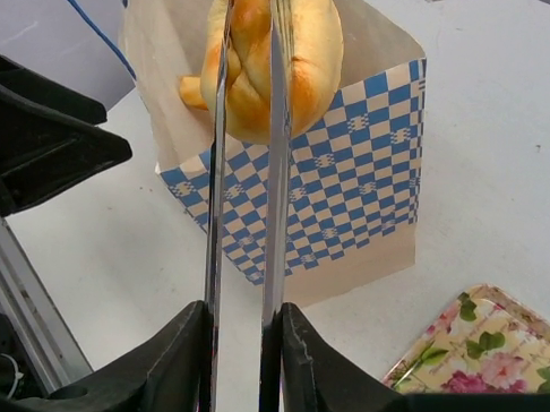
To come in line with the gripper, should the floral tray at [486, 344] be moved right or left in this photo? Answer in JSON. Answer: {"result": "left"}
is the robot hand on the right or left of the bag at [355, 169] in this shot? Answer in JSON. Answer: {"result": "left"}
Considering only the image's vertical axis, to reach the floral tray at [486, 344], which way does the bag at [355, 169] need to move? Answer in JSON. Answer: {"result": "down"}
